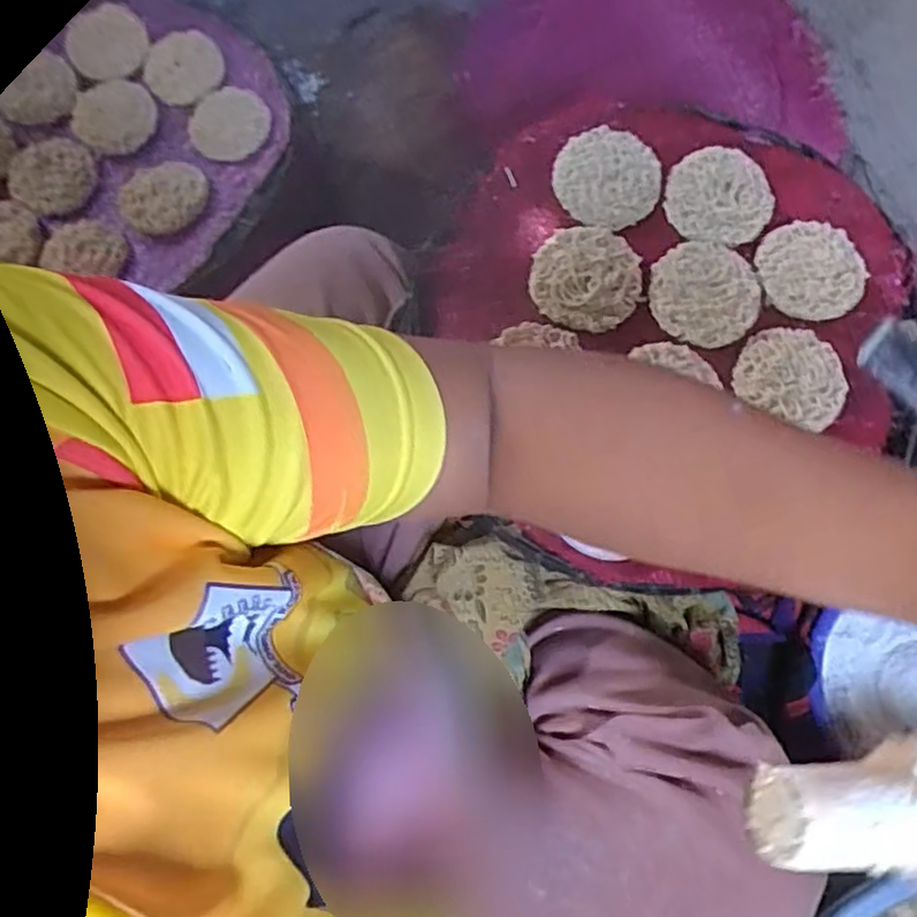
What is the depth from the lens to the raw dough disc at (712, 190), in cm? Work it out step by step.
Edge pixels: (663, 200), (775, 200)
Actual span across the line of sight ~ 8.2 cm
Span in pixels = 775 - 663 = 112 px
Focal length ~ 780 px
Depth = focal length * actual span / span in pixels = 780 * 8.2 / 112 = 57.1 cm
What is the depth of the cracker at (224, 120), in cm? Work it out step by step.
Edge pixels: (187, 124), (272, 124)
Actual span across the line of sight ~ 7.9 cm
Span in pixels = 272 - 187 = 85 px
Depth = focal length * actual span / span in pixels = 780 * 7.9 / 85 = 72.5 cm
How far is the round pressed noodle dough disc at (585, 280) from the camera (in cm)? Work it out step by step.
Edge pixels: (528, 280), (642, 280)
Actual span across the line of sight ~ 8.0 cm
Span in pixels = 642 - 528 = 114 px
Depth = focal length * actual span / span in pixels = 780 * 8.0 / 114 = 54.7 cm
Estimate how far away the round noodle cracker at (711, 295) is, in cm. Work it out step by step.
Edge pixels: (648, 295), (762, 295)
Actual span across the line of sight ~ 8.0 cm
Span in pixels = 762 - 648 = 114 px
Depth = focal length * actual span / span in pixels = 780 * 8.0 / 114 = 54.7 cm
